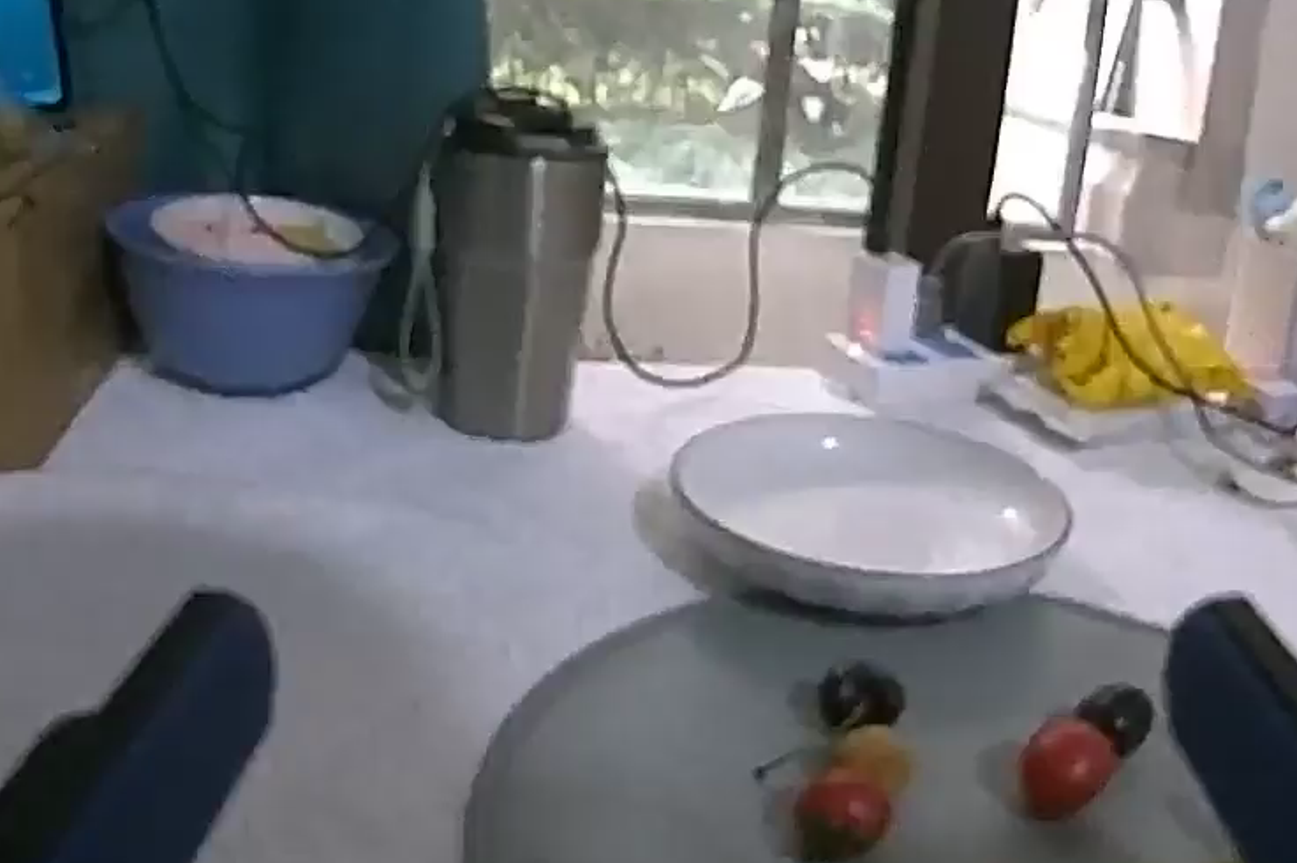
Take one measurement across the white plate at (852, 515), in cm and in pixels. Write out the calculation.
Real span: about 17.4 cm
Opposite edges: (675, 494), (1067, 537)
Apparent span = sqrt((1067 - 675)^2 + (537 - 494)^2) = 394 px
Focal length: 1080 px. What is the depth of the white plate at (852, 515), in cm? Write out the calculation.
Distance from the camera = focal length * real span / apparent span = 1080 * 17.4 / 394 = 47.7 cm
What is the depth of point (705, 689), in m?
0.359
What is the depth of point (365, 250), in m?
0.565
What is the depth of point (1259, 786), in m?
0.084
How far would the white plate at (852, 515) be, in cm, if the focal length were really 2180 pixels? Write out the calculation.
Distance from the camera = focal length * real span / apparent span = 2180 * 17.4 / 394 = 96.3 cm
